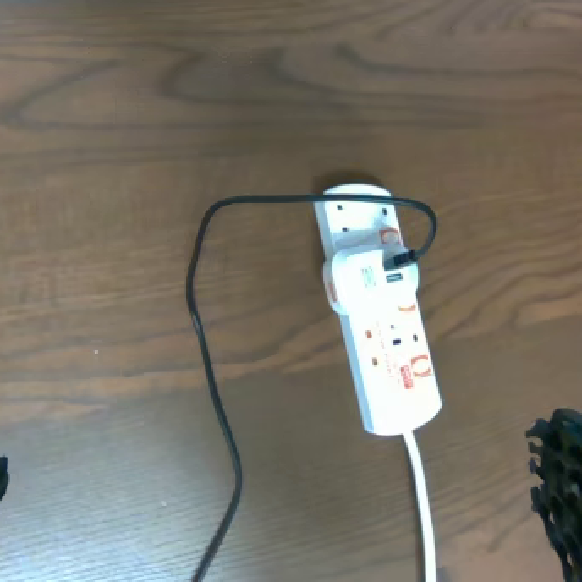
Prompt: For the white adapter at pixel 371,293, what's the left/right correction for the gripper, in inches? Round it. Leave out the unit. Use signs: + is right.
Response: +4

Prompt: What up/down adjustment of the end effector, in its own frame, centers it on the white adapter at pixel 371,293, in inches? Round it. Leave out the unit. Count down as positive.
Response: +5

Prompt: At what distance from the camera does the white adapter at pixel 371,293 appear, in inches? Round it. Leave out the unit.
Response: 16

